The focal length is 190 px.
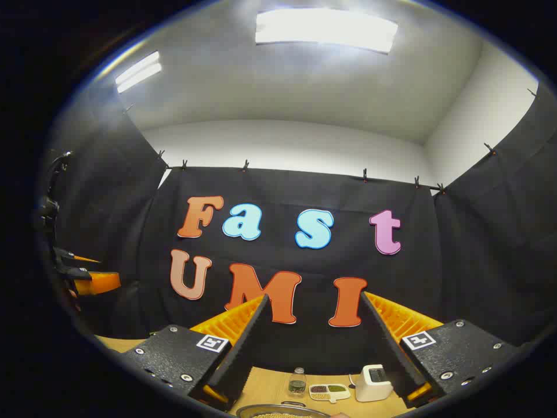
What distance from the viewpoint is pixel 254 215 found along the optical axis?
1118 millimetres

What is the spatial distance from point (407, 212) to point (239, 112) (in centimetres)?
287.4

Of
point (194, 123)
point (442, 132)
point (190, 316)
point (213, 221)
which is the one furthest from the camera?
point (194, 123)

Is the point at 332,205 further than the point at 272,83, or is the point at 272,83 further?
the point at 272,83

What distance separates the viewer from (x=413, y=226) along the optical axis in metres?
0.938

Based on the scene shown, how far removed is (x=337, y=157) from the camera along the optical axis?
87.20 inches

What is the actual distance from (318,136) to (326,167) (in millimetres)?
697

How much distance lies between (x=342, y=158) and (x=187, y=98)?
2.658m

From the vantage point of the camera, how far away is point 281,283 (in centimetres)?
84.9

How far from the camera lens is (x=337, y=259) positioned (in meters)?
0.883

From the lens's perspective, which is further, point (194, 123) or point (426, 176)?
point (194, 123)

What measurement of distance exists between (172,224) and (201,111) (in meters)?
2.402

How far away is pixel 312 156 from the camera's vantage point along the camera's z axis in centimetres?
222.1

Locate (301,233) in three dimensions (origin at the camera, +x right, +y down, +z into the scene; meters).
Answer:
(0.122, 0.147, 0.996)

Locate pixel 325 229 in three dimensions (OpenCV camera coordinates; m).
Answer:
(0.252, 0.124, 0.989)

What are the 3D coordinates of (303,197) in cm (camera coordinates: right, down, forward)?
(15.2, -8.0, 115.8)

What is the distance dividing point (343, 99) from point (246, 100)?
1441 mm

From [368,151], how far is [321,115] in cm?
101.6

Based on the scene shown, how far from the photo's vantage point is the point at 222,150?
90.34 inches

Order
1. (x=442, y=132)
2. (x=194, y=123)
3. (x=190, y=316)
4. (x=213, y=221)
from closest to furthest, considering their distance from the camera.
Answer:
(x=190, y=316) < (x=213, y=221) < (x=442, y=132) < (x=194, y=123)

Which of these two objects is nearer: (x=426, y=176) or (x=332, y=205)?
(x=332, y=205)

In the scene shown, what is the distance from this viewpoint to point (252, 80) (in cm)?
204.8

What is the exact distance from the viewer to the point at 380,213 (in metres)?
1.016
